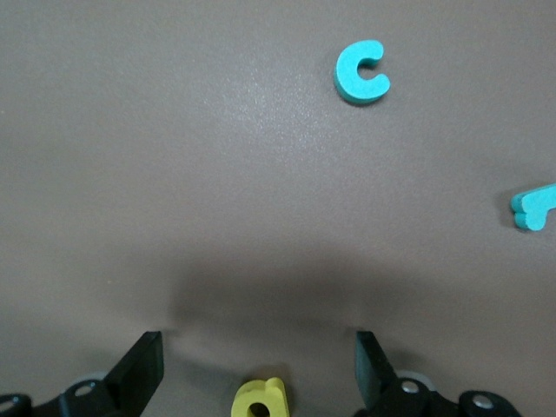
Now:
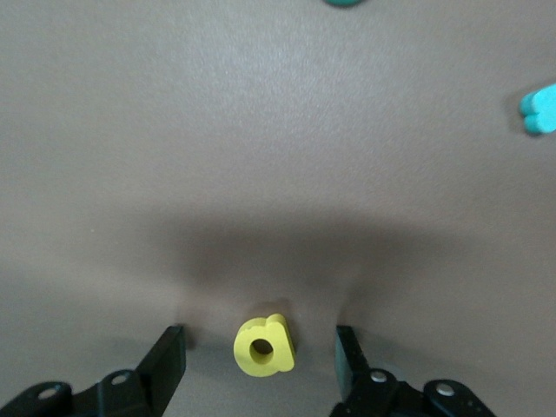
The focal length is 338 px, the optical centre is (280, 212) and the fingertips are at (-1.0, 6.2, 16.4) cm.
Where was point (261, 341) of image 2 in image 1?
[258, 405]
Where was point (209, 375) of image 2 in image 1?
out of view
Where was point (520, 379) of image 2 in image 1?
out of view
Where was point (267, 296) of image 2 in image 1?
[266, 358]
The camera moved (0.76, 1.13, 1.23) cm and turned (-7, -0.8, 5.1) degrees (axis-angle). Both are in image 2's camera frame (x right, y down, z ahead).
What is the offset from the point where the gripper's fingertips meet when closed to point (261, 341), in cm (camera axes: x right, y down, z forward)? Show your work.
In image 1: (258, 405)
Lens distortion: small
Without the rotation = (258, 405) rotated by (7, 0.8, -5.1) degrees = (278, 354)
Shift in x = 278 - 261 = 17 px
Pixels from centre = 278 - 280 = -2 px
Depth = (focal length * move right - pixels from centre * move ahead) / shift = (338 * 0.76 - (-2) * 1.23) / 17 = (256.88 - (-2.46)) / 17 = 259.34 / 17 = 15.3 cm
Right of the camera = (x - centre x) * depth / focal length = (261 - 280) * 15.3 / 338 = -0.9 cm
Down from the camera = (y - centre y) * depth / focal length = (341 - 212) * 15.3 / 338 = 5.8 cm
Offset = (right, down, depth) - fingertips = (-0.9, 5.8, 15.3) - (-1.0, 6.2, 16.4) = (0.1, -0.4, -1.1) cm
Would closing now pinch that exact spot? yes
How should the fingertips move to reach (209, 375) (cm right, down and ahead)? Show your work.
In image 1: out of view, so can't triangulate
Depth ≈ 15.6 cm
Right of the camera = (x - centre x) * depth / focal length = (209 - 280) * 15.6 / 338 = -3.3 cm
Down from the camera = (y - centre y) * depth / focal length = (375 - 212) * 15.6 / 338 = 7.5 cm
Offset = (right, down, depth) - fingertips = (-3.3, 7.5, 15.6) - (-1.0, 6.2, 16.4) = (-2.3, 1.3, -0.8) cm
Would closing now pinch that exact spot? maybe
